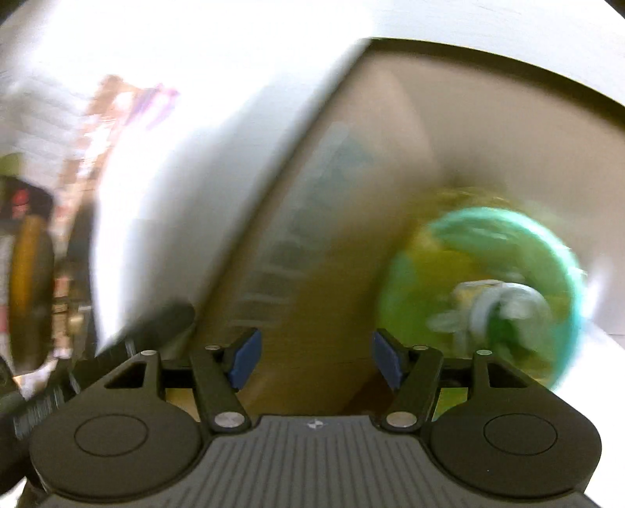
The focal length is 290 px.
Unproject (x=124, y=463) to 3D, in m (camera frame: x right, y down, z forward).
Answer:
(-0.034, 0.035, 0.034)

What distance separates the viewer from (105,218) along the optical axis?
350mm

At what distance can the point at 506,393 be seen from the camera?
0.186ft

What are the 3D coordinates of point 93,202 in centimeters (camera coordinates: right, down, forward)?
(-53.8, -15.1, 54.3)

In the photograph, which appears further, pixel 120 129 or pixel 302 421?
pixel 120 129

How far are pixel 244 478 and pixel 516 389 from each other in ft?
0.218

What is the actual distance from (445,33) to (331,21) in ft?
0.284

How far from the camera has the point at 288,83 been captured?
7.17 inches

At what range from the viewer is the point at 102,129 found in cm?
50.8

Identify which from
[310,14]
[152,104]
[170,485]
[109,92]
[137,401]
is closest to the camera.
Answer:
[170,485]

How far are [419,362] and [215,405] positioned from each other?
6.1 centimetres

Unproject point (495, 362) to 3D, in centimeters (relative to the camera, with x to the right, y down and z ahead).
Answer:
(5.7, 3.1, 7.6)

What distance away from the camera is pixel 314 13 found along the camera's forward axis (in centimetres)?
15.6

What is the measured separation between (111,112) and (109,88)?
64mm

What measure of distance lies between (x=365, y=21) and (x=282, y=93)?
0.083m

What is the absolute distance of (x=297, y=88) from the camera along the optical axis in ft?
0.612

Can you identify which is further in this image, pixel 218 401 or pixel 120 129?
pixel 120 129

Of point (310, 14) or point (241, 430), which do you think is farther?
point (310, 14)

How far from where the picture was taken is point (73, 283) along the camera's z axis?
0.438m

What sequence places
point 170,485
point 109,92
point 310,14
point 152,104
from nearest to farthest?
point 170,485, point 310,14, point 152,104, point 109,92

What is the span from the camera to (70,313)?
1.318ft

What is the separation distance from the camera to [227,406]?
0.060 m

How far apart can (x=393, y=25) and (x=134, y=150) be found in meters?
0.356
